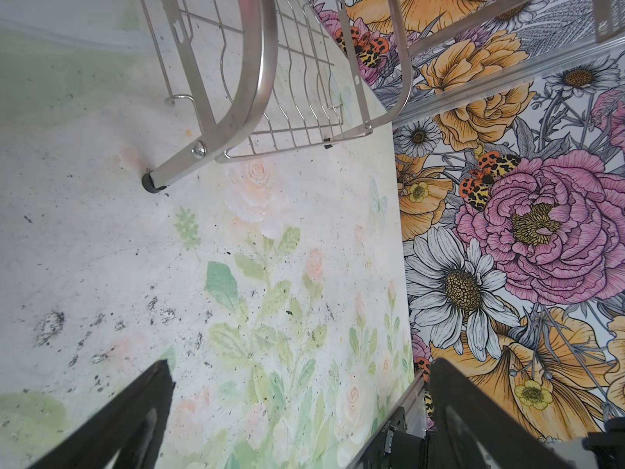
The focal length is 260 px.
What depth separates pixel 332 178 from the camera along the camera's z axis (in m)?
0.458

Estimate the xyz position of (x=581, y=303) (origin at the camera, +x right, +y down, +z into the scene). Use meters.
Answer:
(0.600, 0.143, 0.619)

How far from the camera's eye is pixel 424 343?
2.596 feet

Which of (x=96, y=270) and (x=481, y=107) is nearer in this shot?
(x=96, y=270)

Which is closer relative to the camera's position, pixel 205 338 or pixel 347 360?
pixel 205 338

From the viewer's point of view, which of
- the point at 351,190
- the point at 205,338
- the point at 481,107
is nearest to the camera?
the point at 205,338

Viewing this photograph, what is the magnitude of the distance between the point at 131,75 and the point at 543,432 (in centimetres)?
97.0

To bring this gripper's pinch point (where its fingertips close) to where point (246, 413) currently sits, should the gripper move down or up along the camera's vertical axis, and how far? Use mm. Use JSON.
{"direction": "down", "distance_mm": 117}

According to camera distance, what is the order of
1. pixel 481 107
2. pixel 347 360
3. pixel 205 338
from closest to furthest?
pixel 205 338 < pixel 347 360 < pixel 481 107

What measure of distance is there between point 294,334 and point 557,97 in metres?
0.827

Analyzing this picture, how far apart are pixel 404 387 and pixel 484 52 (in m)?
0.779

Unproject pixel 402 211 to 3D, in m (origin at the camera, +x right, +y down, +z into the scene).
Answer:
(0.285, -0.071, 0.852)

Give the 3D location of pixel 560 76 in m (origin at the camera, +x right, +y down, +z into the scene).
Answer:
(0.610, -0.365, 0.661)

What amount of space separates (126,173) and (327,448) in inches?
15.43

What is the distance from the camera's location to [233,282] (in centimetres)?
26.4

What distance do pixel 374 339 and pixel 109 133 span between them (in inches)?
20.20

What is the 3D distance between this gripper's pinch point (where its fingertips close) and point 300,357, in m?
0.261

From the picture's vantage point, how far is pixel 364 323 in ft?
1.640

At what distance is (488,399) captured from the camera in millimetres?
77

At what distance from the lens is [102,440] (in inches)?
2.37

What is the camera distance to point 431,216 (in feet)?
2.637

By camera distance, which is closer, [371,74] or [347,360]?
[347,360]

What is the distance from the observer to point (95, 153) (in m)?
0.177

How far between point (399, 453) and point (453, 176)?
650mm

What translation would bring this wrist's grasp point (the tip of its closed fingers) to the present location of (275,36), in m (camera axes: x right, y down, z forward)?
(-0.012, -0.131, 0.020)

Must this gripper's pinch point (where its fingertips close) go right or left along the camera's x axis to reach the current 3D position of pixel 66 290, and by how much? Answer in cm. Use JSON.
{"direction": "left", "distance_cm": 14.9}

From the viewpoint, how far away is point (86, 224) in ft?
0.556
